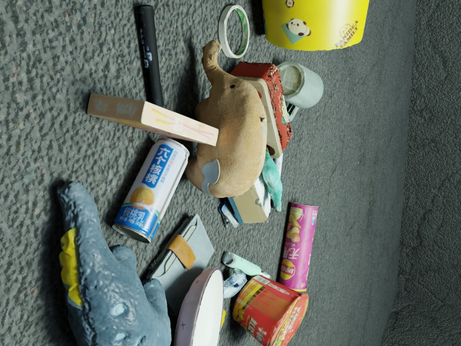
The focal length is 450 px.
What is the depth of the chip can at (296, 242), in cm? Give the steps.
Edge pixels: (304, 204), (291, 289)
True size across the view ≈ 21.1 cm
Apparent size = √((304 − 291)² + (289 − 204)²) = 86 px
Distance from the camera = focal length × true size ÷ apparent size = 450 × 21.1 ÷ 86 = 110.4 cm
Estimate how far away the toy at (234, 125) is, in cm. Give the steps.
Edge pixels: (219, 43), (197, 188)
True size across the view ≈ 21.3 cm
Apparent size = √((219 − 197)² + (188 − 43)²) = 147 px
Distance from the camera = focal length × true size ÷ apparent size = 450 × 21.3 ÷ 147 = 65.2 cm
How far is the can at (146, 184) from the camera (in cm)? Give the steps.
Edge pixels: (176, 141), (129, 236)
True size across the view ≈ 14.1 cm
Apparent size = √((176 − 129)² + (236 − 141)²) = 106 px
Distance from the camera = focal length × true size ÷ apparent size = 450 × 14.1 ÷ 106 = 59.9 cm
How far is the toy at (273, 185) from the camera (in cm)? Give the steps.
Edge pixels: (267, 150), (280, 211)
True size across the view ≈ 11.3 cm
Apparent size = √((280 − 267)² + (211 − 150)²) = 62 px
Distance from the camera = focal length × true size ÷ apparent size = 450 × 11.3 ÷ 62 = 82.0 cm
